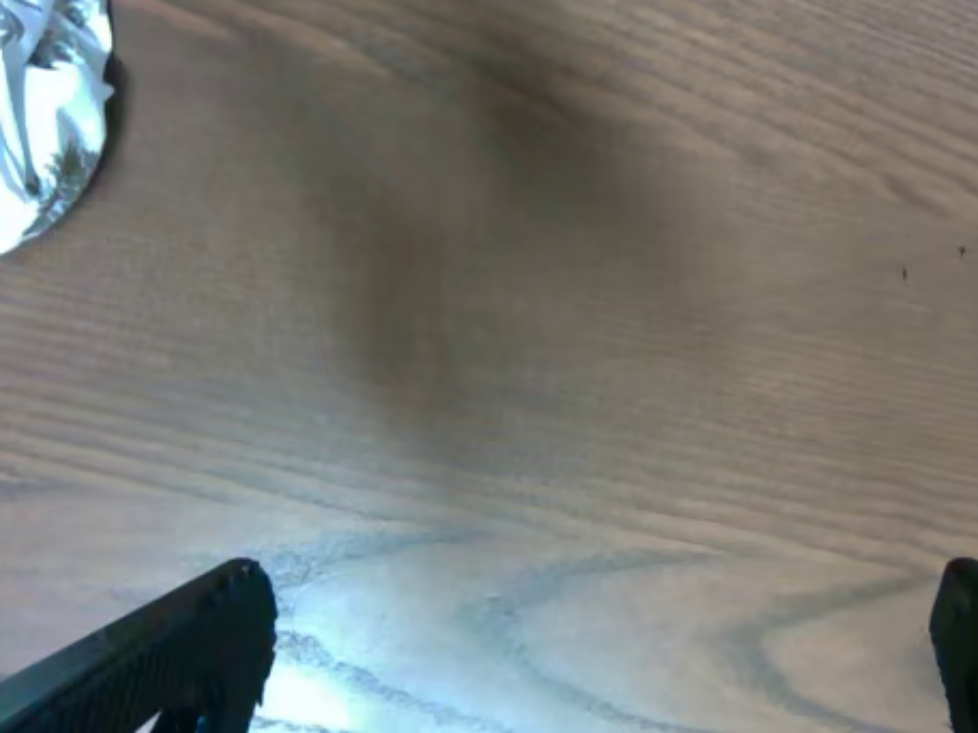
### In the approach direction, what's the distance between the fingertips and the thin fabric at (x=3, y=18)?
16.8 cm

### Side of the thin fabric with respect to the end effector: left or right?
Left

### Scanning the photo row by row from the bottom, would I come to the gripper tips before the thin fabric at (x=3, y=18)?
Yes

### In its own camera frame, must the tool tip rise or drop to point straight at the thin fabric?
Up

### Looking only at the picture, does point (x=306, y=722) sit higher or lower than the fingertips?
Lower

